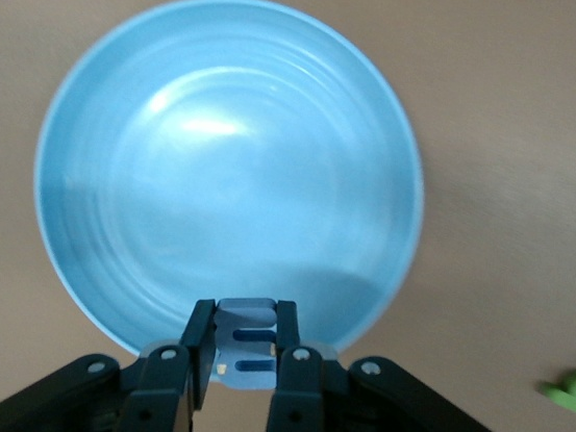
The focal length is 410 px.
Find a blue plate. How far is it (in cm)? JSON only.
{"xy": [228, 151], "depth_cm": 22.4}
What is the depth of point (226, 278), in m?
0.23
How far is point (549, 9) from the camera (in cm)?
20.9
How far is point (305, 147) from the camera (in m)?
0.22
